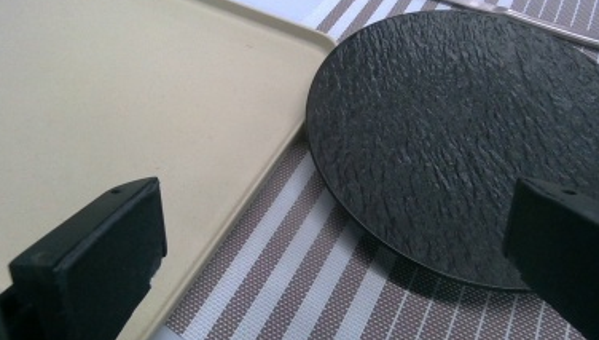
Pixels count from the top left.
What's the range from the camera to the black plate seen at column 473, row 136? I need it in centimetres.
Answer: I'd estimate 22.2 cm.
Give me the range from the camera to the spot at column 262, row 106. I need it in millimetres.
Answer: Roughly 254 mm.
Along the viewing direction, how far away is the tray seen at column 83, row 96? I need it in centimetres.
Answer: About 26.3 cm.
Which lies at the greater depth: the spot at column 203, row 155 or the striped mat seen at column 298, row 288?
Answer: The spot at column 203, row 155 is further away.
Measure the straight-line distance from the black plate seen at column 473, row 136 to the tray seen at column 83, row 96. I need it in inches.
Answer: Just about 11.1 in.
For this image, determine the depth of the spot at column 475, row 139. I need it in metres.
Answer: It's about 0.221 m away.
